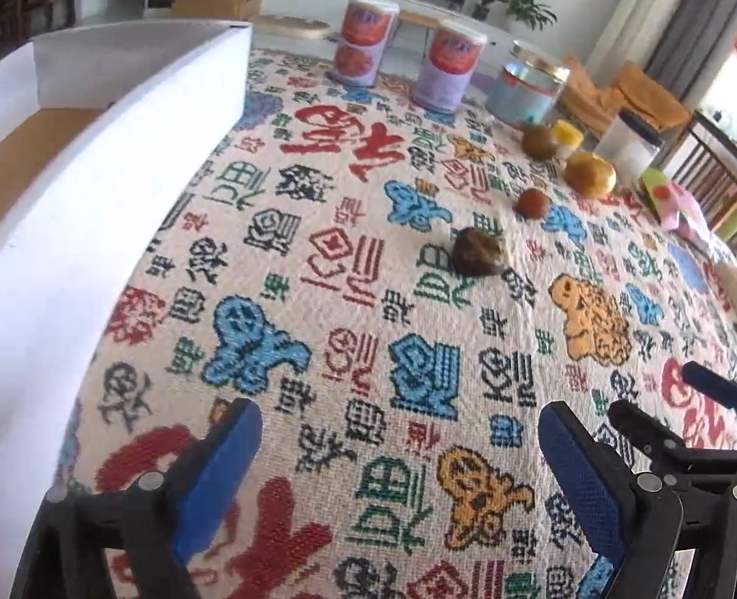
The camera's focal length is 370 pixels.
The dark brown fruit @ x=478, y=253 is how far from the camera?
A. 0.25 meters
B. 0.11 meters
A
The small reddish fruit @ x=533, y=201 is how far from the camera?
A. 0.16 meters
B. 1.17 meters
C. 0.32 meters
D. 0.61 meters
C
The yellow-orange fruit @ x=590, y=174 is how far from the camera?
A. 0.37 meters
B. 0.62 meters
A
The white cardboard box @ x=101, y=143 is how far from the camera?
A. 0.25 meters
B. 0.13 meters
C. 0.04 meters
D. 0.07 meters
B
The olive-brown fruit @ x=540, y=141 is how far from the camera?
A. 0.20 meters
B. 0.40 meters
B
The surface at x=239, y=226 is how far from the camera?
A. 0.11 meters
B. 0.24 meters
B
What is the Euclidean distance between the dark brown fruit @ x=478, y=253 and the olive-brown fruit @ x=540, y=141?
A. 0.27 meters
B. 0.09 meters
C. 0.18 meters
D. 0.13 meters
A
